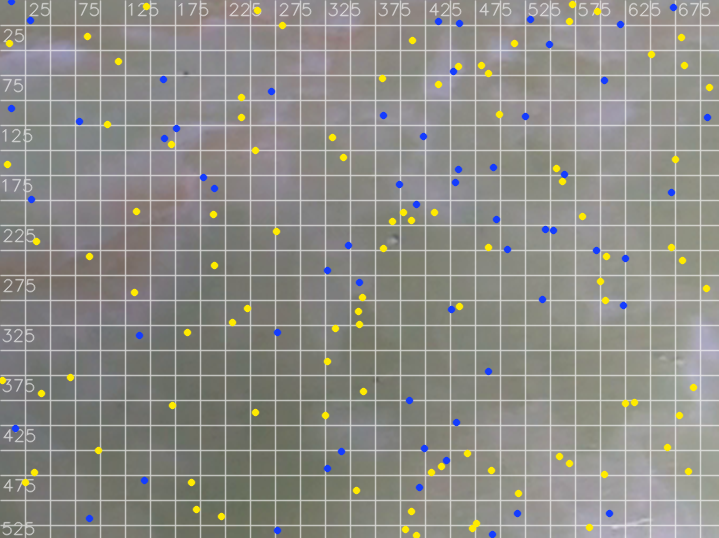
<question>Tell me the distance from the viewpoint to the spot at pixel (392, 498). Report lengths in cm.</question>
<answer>Somewhere near 16.7 cm.</answer>
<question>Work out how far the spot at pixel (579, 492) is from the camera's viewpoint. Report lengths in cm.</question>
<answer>17.4 cm or so.</answer>
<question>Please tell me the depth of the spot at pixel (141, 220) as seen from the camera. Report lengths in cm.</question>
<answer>16.6 cm.</answer>
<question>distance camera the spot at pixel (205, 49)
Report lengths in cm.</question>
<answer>I'd say 17.3 cm.</answer>
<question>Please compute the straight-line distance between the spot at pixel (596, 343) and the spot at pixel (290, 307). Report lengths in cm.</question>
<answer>6.7 cm or so.</answer>
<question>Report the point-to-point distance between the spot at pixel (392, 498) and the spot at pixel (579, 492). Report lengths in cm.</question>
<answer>They're about 4.0 cm apart.</answer>
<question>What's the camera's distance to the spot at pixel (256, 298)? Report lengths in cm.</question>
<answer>About 16.8 cm from the camera.</answer>
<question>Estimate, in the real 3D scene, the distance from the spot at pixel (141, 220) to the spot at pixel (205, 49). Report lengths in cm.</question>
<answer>They're about 3.8 cm apart.</answer>
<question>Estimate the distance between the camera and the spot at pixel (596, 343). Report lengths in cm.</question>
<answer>Maybe 18.0 cm.</answer>
